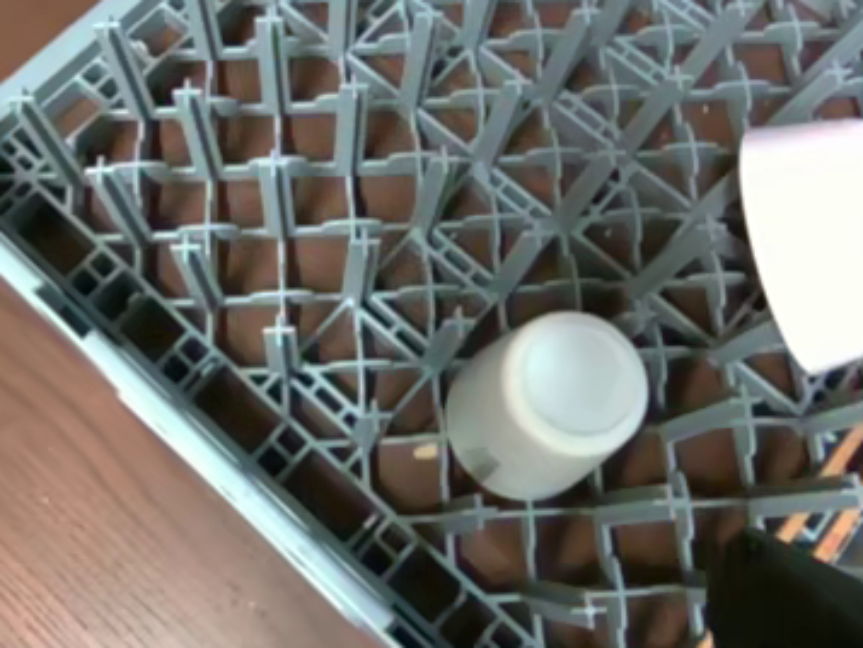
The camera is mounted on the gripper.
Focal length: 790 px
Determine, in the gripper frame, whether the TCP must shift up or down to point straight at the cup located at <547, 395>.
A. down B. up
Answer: A
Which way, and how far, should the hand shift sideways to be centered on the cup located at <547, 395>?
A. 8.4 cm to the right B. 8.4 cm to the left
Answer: A
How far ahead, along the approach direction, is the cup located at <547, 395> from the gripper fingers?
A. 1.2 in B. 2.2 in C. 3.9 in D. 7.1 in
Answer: D
